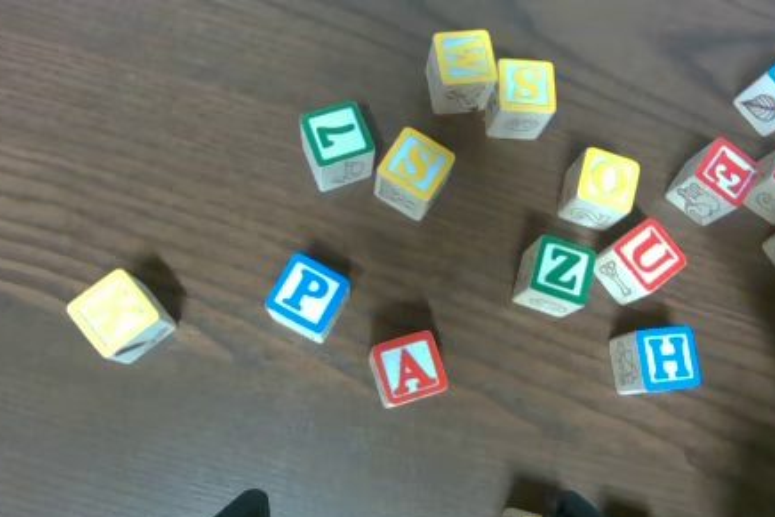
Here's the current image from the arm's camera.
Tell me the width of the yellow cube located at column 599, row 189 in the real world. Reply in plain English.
My estimate is 1.4 inches.
